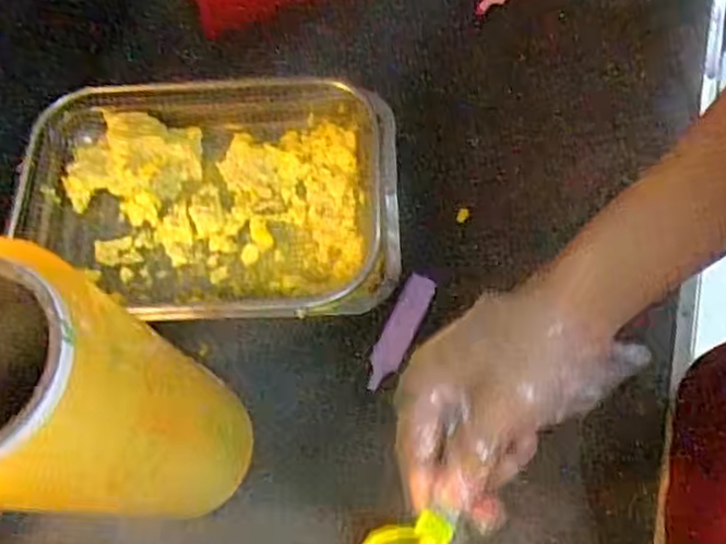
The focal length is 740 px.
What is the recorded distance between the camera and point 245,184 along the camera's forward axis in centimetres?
65.8

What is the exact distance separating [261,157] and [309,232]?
88mm

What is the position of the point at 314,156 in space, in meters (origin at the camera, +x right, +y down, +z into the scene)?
(-0.042, -0.103, 0.654)

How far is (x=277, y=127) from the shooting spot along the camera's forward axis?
2.203 ft

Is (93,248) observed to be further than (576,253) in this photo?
Yes

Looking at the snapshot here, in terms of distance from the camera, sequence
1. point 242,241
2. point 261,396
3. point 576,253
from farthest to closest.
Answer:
point 242,241, point 261,396, point 576,253

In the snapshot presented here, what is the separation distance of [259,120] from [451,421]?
38.4 centimetres

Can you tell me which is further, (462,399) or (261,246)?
(261,246)

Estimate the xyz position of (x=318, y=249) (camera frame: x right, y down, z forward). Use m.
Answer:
(-0.037, -0.019, 0.620)

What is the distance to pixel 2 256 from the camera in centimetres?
31.2

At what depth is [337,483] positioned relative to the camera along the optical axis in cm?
57.8

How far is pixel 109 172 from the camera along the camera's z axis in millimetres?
646

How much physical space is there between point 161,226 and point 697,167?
447 millimetres

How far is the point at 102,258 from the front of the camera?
638mm

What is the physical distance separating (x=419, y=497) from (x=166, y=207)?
37.7cm

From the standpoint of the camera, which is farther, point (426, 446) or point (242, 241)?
point (242, 241)

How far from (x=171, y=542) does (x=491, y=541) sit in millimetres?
241

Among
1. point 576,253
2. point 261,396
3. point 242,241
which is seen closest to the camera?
point 576,253

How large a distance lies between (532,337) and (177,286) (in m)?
0.358

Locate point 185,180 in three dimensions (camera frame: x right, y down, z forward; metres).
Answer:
(-0.161, -0.083, 0.674)

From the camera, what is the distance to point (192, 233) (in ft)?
2.113

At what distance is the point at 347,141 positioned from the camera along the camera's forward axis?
0.649 m

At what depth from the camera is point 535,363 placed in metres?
0.359
